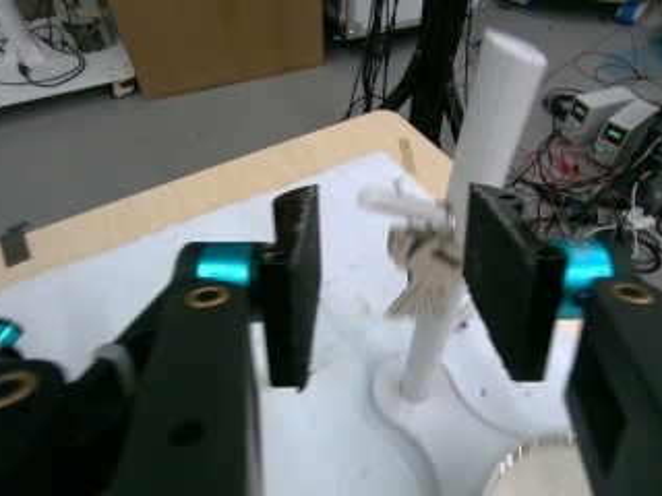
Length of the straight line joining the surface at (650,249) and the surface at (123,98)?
191.7 centimetres
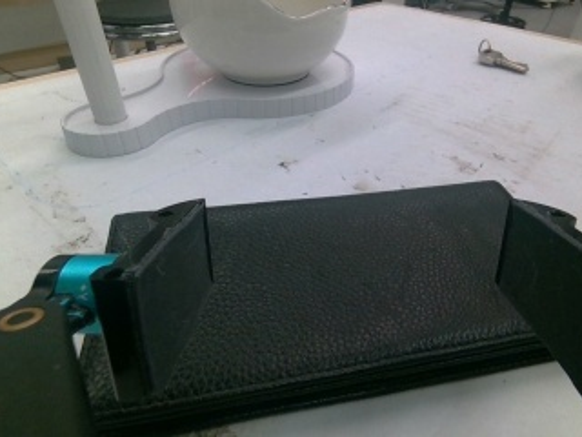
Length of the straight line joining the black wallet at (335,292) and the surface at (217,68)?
22.1 centimetres
